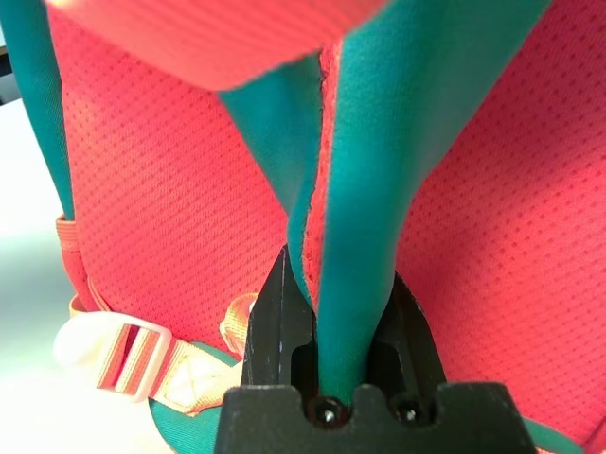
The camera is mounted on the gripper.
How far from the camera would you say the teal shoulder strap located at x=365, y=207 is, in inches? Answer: ~2.5 in.
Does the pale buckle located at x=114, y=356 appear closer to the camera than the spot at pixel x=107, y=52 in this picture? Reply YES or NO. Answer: NO.
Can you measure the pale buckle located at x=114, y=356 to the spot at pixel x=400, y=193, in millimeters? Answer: ~135 mm.
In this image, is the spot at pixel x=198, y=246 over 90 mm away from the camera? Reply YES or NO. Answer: YES.
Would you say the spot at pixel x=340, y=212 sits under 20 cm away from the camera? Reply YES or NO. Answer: YES.
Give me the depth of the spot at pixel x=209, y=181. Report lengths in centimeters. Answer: ~12.8 cm.
